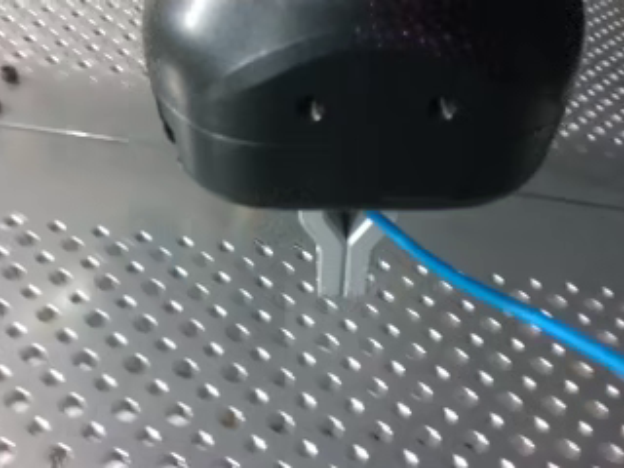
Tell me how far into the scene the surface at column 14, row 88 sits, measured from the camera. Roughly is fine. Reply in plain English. The picture puts the surface at column 14, row 88 at a depth of 35 cm.
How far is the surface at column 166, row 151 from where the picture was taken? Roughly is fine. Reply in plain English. Seen from the camera, the surface at column 166, row 151 lies at a depth of 33 cm.
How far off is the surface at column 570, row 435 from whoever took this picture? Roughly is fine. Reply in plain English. The distance from the camera to the surface at column 570, row 435 comes out to 25 cm.
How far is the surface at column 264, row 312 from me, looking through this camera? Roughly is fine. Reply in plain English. From the viewpoint of this photo, the surface at column 264, row 312 is 27 cm away.
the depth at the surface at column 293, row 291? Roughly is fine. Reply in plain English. The range from the camera to the surface at column 293, row 291 is 28 cm.
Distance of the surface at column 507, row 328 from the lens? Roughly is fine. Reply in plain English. From the lens, the surface at column 507, row 328 is about 29 cm away.
